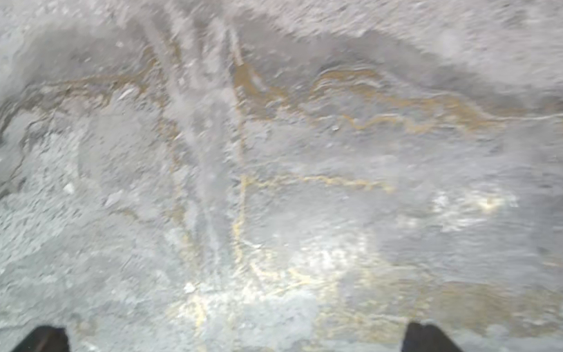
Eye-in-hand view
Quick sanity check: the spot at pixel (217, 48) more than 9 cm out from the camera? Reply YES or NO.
YES
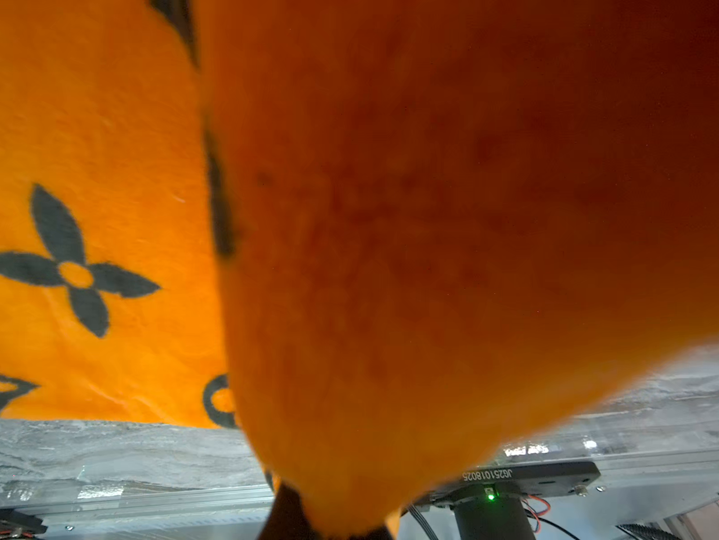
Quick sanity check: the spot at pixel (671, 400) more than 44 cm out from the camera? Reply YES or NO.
NO
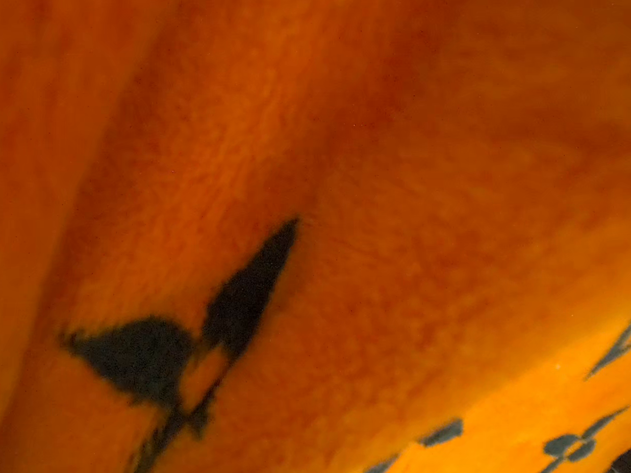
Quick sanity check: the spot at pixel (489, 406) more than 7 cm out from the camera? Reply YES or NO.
YES
